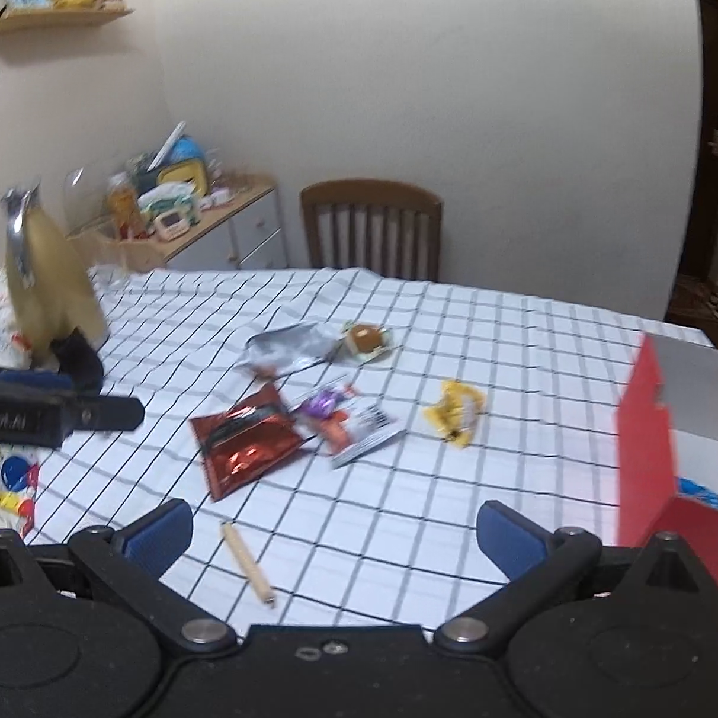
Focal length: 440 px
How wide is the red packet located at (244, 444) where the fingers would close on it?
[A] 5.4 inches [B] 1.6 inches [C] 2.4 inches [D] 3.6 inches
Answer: D
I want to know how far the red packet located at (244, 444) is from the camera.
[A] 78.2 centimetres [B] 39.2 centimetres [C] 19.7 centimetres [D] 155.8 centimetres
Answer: B
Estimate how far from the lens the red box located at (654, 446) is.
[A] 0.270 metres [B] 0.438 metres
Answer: A
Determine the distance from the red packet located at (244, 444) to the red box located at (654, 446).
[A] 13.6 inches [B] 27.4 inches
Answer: A
